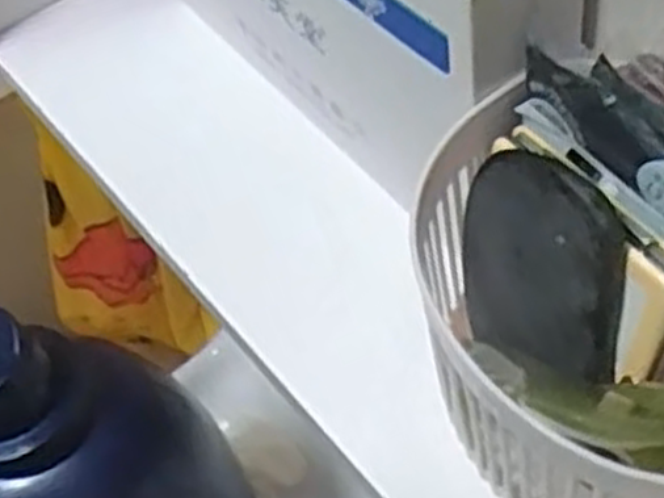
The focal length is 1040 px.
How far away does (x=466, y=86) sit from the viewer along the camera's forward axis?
10.59 inches

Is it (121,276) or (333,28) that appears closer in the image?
(333,28)

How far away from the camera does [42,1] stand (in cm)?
44.2

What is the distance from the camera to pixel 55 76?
1.421ft

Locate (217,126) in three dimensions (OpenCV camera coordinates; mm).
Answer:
(-48, -51, 438)

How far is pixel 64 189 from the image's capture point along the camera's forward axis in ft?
2.279

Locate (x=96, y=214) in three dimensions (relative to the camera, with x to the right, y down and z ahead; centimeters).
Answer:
(-15.4, -2.3, 69.2)

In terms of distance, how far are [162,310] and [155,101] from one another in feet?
1.083

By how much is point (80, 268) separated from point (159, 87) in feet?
1.099

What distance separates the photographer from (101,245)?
71.3 cm

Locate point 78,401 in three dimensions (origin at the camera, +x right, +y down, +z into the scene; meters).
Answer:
(-0.106, 0.064, 0.446)

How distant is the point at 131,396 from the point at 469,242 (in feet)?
0.817

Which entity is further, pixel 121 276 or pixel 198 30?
pixel 121 276

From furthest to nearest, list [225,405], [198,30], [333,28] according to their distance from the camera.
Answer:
[225,405], [198,30], [333,28]

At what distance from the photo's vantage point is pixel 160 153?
441 millimetres

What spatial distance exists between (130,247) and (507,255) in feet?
1.551

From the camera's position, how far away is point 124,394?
0.477m

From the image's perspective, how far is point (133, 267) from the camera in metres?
0.721

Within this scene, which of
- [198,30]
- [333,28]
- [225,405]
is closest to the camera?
[333,28]

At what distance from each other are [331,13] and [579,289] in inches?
4.70

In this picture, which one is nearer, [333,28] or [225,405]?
[333,28]

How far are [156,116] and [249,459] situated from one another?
11.86 inches

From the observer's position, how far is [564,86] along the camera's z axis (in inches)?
9.71
